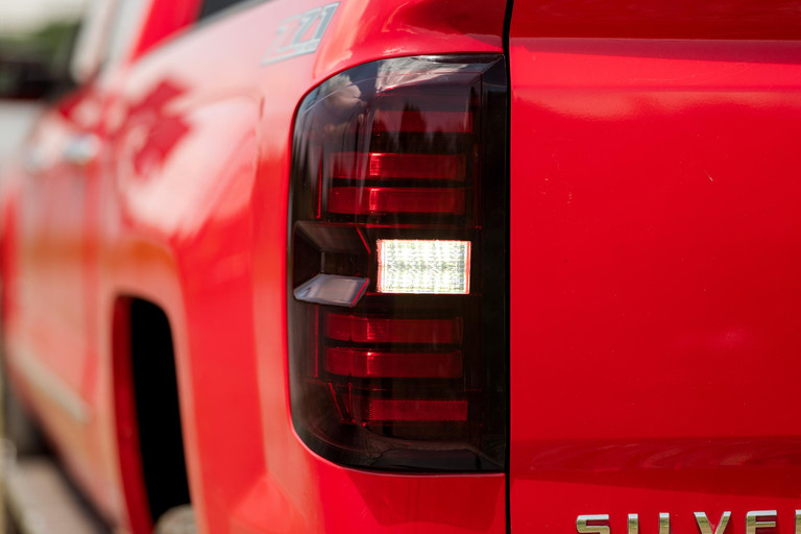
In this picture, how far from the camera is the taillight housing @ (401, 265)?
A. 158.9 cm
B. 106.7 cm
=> A
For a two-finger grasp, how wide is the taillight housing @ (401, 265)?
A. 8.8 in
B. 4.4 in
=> A
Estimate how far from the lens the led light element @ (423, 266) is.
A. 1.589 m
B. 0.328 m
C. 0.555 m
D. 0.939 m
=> A
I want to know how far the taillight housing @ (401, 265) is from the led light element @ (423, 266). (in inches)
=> 1.0 in
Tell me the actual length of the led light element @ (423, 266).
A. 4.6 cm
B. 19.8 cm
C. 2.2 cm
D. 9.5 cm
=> D
